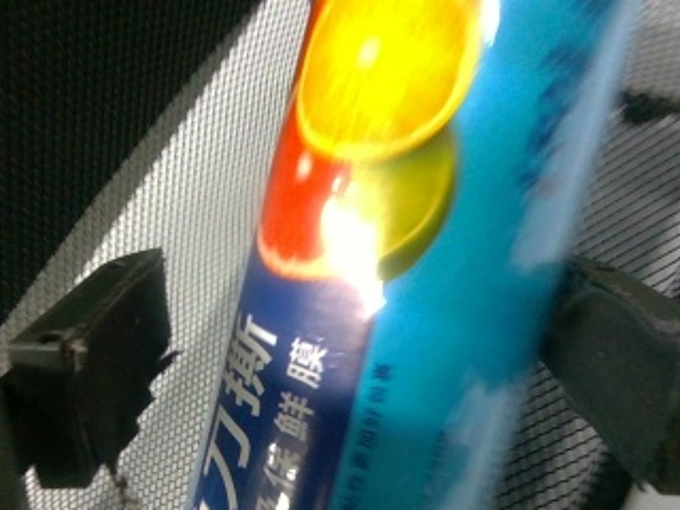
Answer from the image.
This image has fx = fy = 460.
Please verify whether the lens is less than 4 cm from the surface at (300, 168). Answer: no
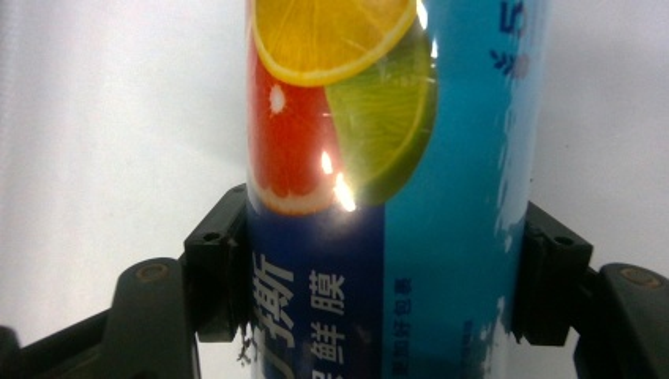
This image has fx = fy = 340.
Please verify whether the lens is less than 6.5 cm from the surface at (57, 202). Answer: no
